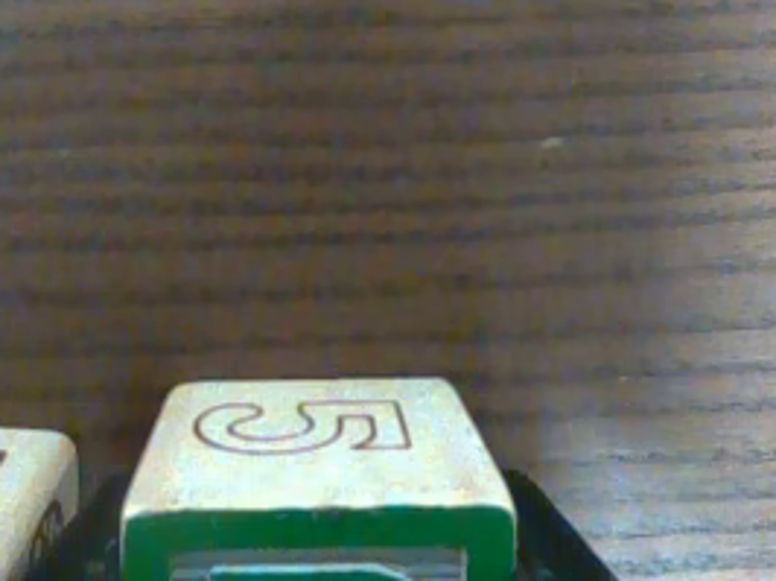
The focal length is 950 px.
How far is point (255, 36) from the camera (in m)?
0.096
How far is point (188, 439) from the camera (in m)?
0.085
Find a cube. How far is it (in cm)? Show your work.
Location: (322, 535)
Edges: (123, 550), (511, 550)
Apparent span = 511 − 123 = 388 px
Real span ≈ 3.0 cm
Distance from the camera = focal length × real span ÷ apparent span = 950 × 3.0 ÷ 388 = 7.3 cm
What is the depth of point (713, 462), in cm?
10.3
